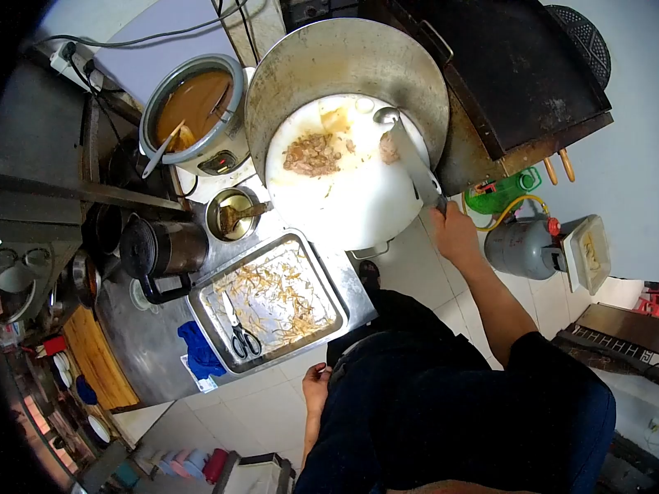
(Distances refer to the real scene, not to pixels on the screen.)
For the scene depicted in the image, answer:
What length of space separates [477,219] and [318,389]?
4.721 ft

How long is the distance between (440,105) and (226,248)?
2.096ft

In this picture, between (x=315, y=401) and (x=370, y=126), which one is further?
(x=370, y=126)

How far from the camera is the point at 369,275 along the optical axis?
1464mm

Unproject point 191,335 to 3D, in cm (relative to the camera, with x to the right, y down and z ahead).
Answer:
(-41.7, 25.8, 63.9)

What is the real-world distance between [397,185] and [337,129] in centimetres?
21.4

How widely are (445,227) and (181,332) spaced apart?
77.0 centimetres

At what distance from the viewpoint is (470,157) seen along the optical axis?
0.444 metres

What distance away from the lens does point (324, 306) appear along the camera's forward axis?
0.659m

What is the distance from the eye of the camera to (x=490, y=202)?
1220mm

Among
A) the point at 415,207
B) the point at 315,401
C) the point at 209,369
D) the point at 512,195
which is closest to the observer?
the point at 315,401

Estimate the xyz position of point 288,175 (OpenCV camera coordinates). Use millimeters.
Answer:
(-105, -180, 617)

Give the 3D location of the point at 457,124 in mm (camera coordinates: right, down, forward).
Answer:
(255, -252, 425)

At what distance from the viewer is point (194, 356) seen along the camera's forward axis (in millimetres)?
639

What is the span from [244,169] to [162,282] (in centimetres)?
46.0

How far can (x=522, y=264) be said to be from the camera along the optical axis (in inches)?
40.17

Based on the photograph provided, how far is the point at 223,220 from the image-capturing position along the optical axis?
0.654 metres

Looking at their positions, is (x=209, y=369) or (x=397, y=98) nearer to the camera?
(x=397, y=98)

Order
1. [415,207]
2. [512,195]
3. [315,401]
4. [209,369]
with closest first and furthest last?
[315,401]
[415,207]
[209,369]
[512,195]

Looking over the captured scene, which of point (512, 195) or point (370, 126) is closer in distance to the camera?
point (370, 126)

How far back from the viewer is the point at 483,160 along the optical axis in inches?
15.94

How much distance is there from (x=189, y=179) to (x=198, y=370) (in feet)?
1.912

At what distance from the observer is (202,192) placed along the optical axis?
25.66 inches
